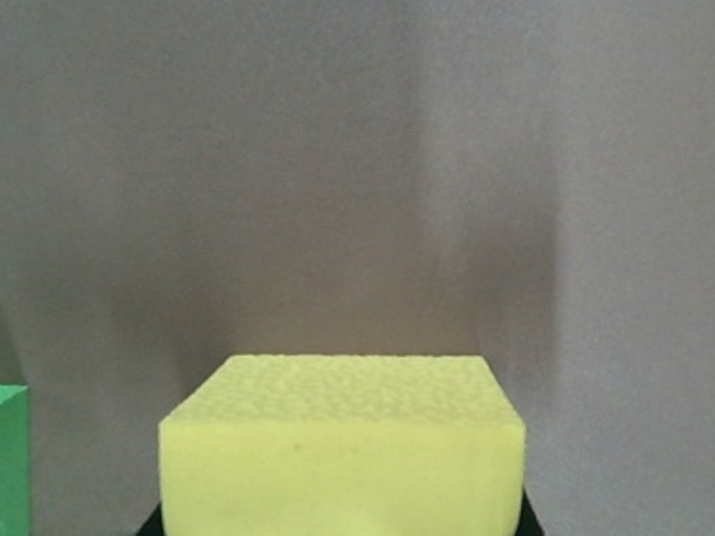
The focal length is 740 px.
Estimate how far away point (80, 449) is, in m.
0.177
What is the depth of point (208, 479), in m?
0.119
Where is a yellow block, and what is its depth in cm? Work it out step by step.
Position in the image: (343, 491)
Edge pixels: (166, 527), (512, 527)
Apparent size = 512 - 166 = 346 px
Actual size ≈ 5.8 cm
Depth = focal length · actual size / apparent size = 740 · 5.8 / 346 = 12.4 cm
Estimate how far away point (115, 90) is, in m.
0.168
